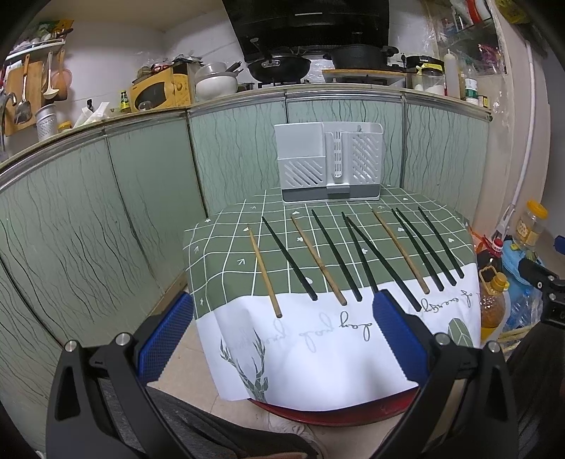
Operator: For this image, is the white slotted utensil holder at (328, 164) less than 100 centimetres away from the camera? Answer yes or no.
Robot: Yes.
Operator: Depth estimate for the point at (113, 287), please. In centimeters, please.
Robot: ~52.2 centimetres.
Operator: distance camera the point at (273, 381)
In centimeters, please.
Robot: ~20.7 centimetres.
